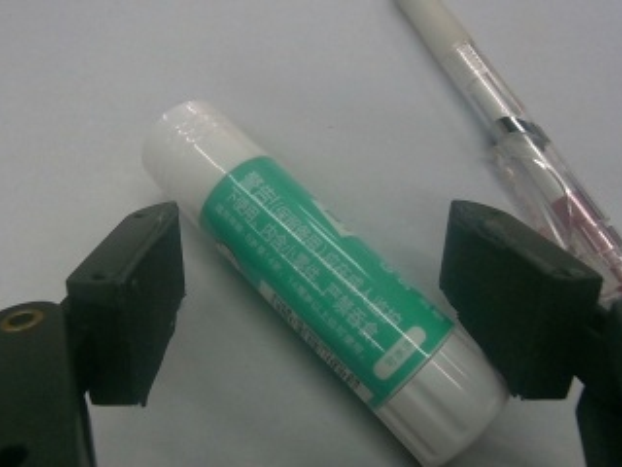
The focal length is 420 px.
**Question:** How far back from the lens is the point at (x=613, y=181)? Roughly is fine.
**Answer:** 13 centimetres

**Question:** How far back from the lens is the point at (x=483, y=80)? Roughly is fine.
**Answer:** 13 centimetres

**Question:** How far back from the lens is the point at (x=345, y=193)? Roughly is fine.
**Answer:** 12 centimetres

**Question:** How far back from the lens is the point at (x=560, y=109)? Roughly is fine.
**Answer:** 14 centimetres

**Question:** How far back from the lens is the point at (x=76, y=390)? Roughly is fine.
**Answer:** 5 centimetres

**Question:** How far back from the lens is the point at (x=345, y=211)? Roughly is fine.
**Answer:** 12 centimetres

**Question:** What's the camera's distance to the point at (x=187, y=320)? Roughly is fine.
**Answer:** 11 centimetres

